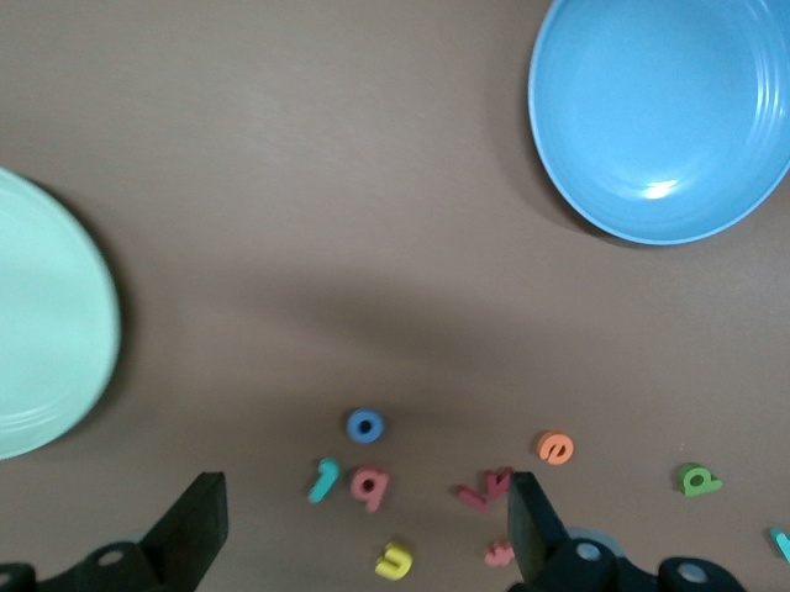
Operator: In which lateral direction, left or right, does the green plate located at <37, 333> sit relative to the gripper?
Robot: Left.
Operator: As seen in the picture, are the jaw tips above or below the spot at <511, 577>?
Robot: Above.
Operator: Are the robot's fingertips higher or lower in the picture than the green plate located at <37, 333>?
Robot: Lower.
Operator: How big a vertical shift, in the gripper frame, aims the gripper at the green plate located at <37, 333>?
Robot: 2.7cm up.
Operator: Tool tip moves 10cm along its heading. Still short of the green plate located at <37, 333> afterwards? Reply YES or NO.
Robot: YES.
